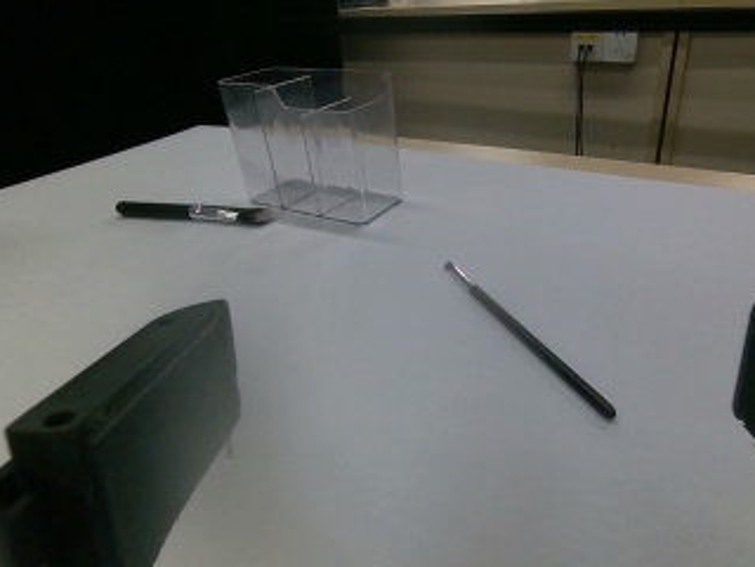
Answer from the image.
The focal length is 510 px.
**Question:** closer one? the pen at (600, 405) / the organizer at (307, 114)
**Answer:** the pen

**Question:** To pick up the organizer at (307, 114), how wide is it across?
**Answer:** about 129 mm

